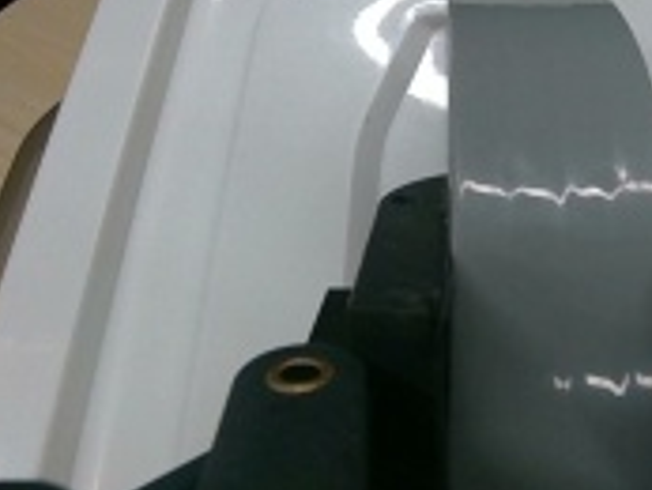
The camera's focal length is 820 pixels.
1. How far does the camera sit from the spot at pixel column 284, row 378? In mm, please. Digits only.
75
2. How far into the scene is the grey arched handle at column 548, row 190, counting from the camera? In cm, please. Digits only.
8.8
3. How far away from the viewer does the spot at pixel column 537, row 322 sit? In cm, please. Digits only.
8.3
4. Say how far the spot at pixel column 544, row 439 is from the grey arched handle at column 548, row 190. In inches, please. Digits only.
1.1
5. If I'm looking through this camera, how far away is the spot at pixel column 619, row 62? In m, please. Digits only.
0.104
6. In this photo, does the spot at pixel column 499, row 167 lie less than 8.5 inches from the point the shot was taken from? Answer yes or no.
yes
